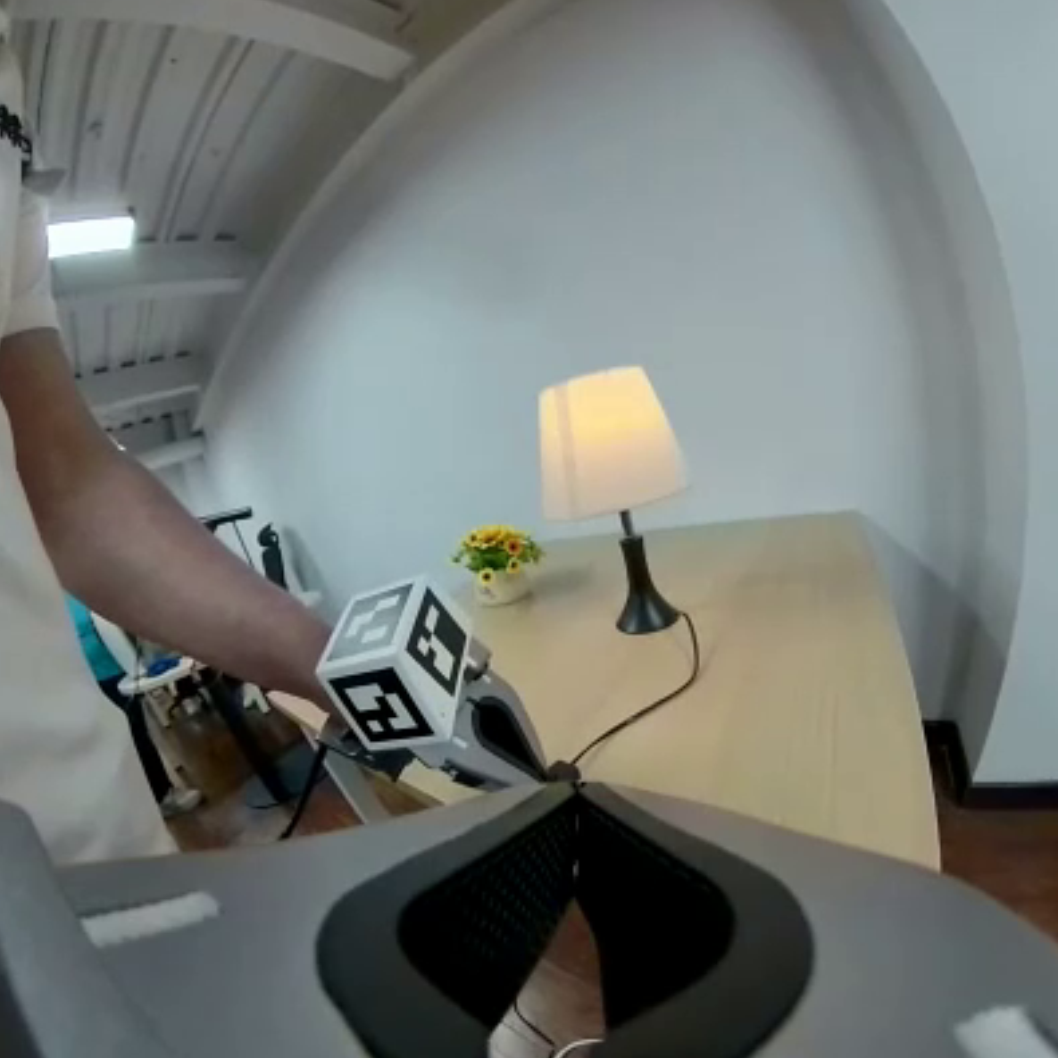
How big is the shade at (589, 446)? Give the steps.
Actual size ≈ 15.6 cm
Edge pixels: (542, 458), (667, 427)
Apparent size = √((667 − 542)² + (458 − 427)²) = 129 px
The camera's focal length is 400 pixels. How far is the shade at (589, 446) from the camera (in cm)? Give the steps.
Depth = focal length × actual size / apparent size = 400 × 15.6 / 129 = 48.4 cm
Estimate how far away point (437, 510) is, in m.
1.565
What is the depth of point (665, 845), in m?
0.081
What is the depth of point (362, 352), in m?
1.445
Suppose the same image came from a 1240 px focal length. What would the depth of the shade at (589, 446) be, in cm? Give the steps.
Depth = focal length × actual size / apparent size = 1240 × 15.6 / 129 = 150.0 cm
